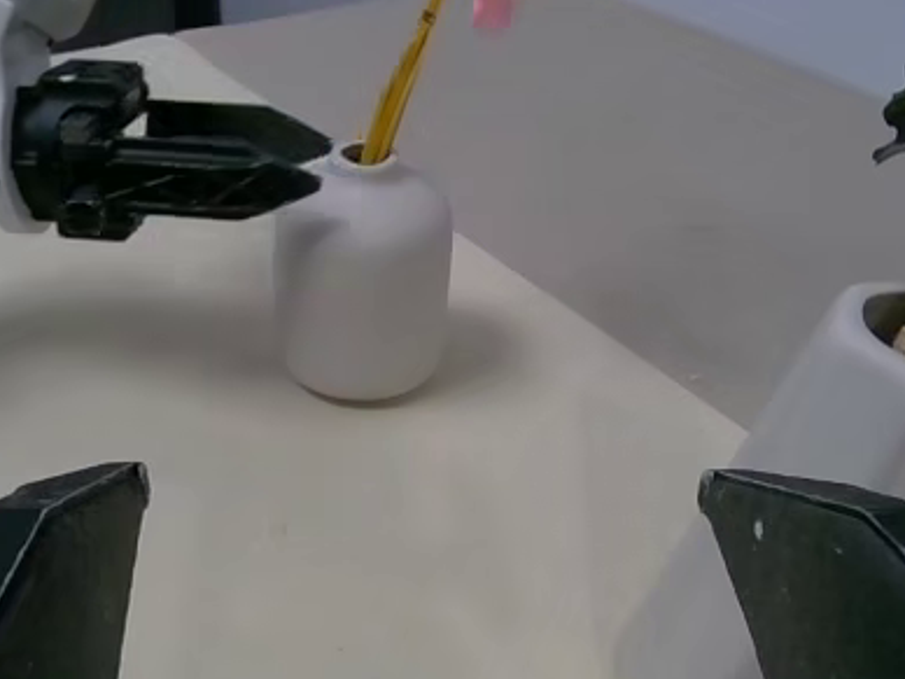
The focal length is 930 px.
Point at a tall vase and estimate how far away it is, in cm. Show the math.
Location: (365, 248)
Endpoints: (363, 166), (363, 400)
Size in the image = 400 − 166 = 234 px
True size ≈ 9.2 cm
Depth = focal length × true size / size in the image = 930 × 9.2 / 234 = 36.6 cm
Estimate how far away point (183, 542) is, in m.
0.322
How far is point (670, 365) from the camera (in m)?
0.411
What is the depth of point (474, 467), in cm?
35.6
